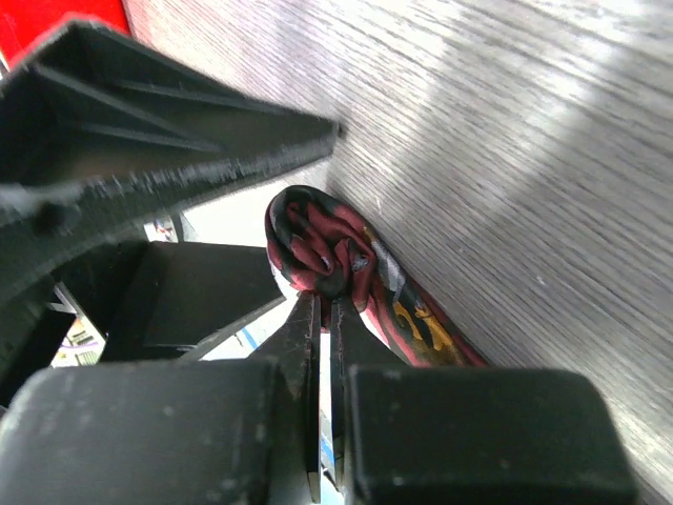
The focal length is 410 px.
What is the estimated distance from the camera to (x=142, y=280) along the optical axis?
176 mm

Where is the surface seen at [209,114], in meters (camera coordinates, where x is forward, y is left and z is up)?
(0.121, 0.038, 0.041)

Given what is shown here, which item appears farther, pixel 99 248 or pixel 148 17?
pixel 148 17

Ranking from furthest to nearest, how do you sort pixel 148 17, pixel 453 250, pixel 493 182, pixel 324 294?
pixel 148 17, pixel 324 294, pixel 453 250, pixel 493 182

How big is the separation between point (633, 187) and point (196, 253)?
16.4 centimetres

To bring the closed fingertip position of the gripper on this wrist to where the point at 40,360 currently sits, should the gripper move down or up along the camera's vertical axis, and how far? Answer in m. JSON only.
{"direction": "down", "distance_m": 0.019}

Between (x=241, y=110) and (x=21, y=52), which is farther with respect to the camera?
(x=21, y=52)

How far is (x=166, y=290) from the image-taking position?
173 mm

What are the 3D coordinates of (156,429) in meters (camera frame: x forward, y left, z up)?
(0.031, 0.014, -0.014)

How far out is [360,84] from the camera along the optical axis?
0.115 metres

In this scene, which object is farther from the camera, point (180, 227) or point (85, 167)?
point (180, 227)

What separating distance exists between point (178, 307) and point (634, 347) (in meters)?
0.152

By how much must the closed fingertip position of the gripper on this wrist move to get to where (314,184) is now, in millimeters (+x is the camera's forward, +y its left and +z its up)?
(12, 6, 44)

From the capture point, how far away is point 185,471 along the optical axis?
0.031m

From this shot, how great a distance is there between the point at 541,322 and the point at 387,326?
56 mm

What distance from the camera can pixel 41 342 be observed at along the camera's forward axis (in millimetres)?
138

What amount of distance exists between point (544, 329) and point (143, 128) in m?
0.116

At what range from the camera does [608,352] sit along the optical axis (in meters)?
0.087

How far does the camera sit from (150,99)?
0.400 ft

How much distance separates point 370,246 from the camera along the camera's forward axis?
0.463ft

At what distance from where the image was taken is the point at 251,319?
0.173 m

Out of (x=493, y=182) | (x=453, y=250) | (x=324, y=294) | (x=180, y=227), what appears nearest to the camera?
(x=493, y=182)

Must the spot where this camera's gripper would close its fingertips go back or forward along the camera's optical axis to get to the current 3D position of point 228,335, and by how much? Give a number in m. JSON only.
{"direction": "forward", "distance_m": 0.020}

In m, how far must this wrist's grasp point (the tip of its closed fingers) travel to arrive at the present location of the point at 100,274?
0.087

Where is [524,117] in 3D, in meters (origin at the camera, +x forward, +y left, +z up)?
(0.080, -0.037, 0.027)

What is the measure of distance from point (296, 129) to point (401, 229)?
0.044m

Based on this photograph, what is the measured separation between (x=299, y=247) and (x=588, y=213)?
0.088 metres
